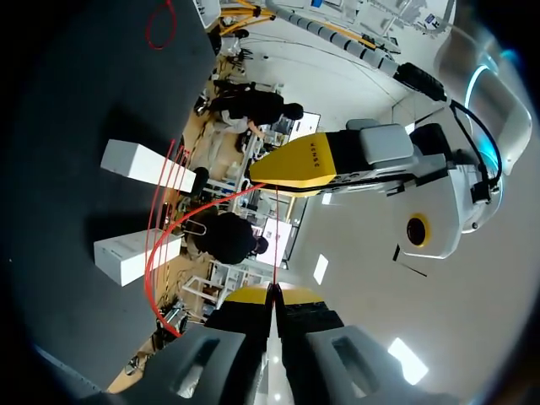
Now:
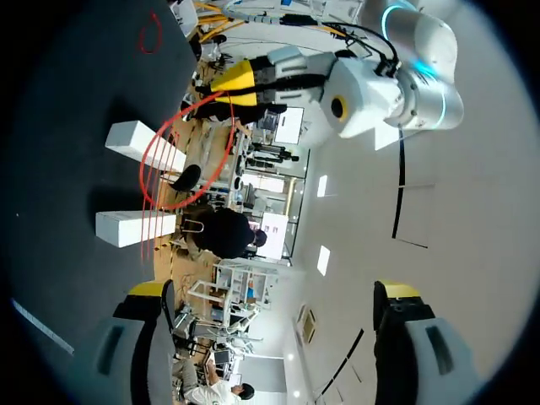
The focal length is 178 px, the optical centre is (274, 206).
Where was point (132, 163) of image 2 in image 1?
[133, 183]
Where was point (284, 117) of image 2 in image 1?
[299, 122]
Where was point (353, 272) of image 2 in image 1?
[349, 287]
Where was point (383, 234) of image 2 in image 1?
[384, 255]
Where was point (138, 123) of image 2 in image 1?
[139, 146]
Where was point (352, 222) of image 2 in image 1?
[354, 236]
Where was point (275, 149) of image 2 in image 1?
hidden
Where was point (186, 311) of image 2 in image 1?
[179, 307]
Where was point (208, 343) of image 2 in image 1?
hidden
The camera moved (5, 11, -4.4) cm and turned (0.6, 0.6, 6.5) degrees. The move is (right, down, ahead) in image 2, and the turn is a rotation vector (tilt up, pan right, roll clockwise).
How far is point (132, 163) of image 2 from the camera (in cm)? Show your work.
In image 1: (133, 183)
Lens distortion: too large to triangulate
Depth by eye: about 39.2 cm
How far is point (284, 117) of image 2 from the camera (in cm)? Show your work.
In image 1: (299, 122)
Lens distortion: too large to triangulate
Depth by eye: about 244.7 cm
